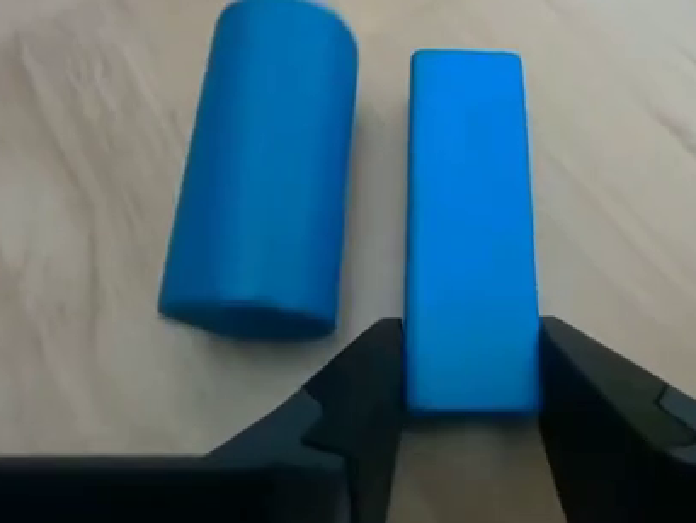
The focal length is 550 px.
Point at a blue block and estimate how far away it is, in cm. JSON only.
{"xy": [472, 298], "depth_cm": 8.7}
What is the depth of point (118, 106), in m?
0.102
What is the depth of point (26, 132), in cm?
9.9
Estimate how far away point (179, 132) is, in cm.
10.1
